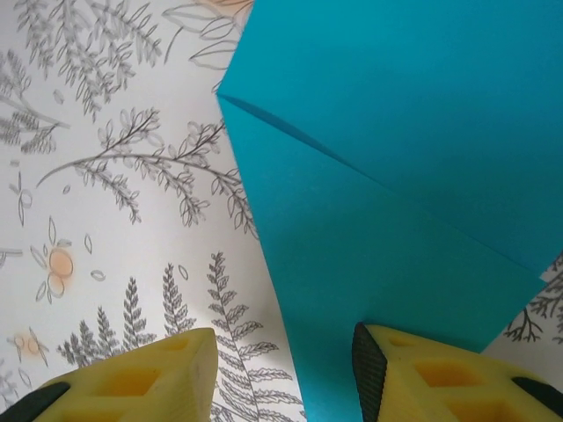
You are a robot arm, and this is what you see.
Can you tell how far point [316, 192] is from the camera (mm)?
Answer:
93
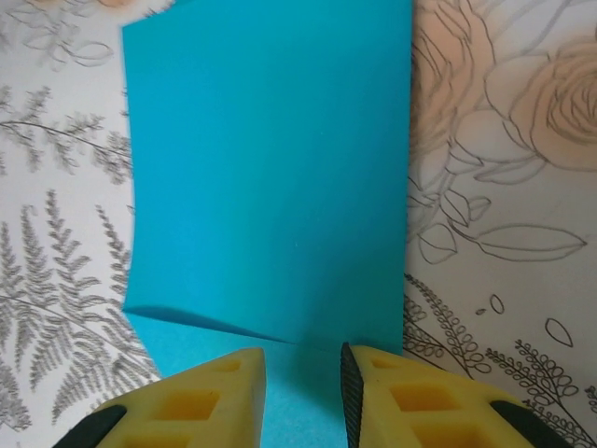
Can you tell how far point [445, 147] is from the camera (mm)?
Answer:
86
